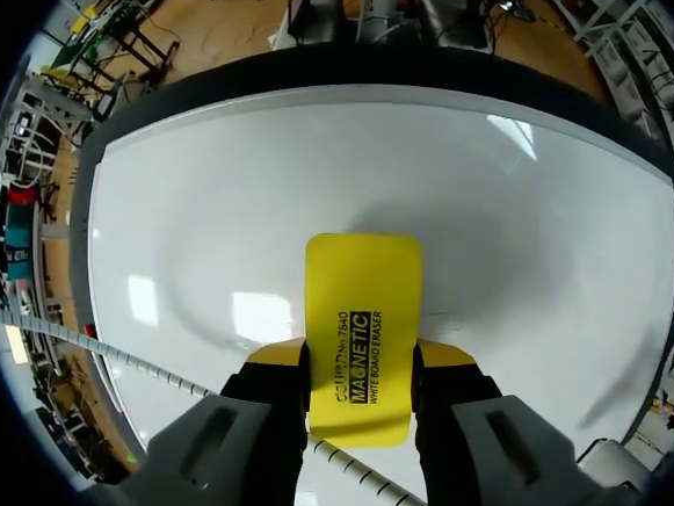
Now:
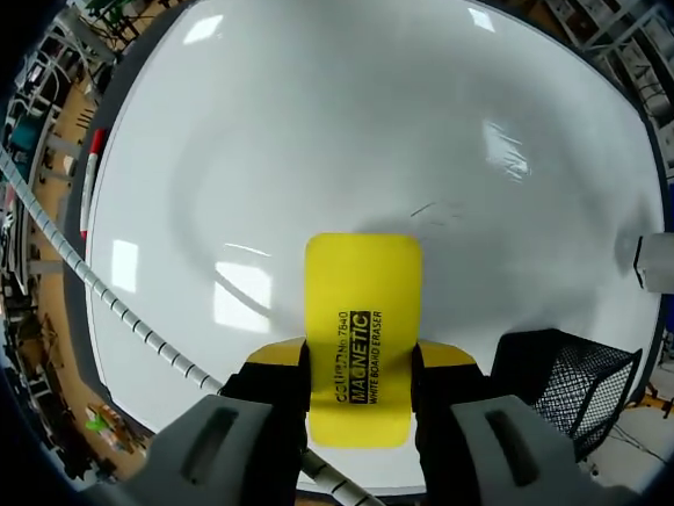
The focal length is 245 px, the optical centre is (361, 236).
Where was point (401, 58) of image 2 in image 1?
hidden
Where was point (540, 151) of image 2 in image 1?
hidden
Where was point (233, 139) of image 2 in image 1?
hidden
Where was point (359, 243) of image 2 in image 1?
moved
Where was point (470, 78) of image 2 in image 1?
hidden
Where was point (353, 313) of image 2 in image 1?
moved
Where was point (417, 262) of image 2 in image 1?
moved
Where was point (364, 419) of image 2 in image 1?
moved
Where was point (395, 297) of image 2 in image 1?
moved
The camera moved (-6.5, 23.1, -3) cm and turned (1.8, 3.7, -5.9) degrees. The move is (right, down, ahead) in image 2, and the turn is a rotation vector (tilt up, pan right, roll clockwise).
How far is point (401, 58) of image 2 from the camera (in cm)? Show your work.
Same point in image 1: hidden, so can't triangulate
Estimated depth ≈ 16.9 cm
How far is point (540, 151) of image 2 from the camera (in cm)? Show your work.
Same point in image 1: hidden, so can't triangulate
Estimated depth ≈ 16.7 cm
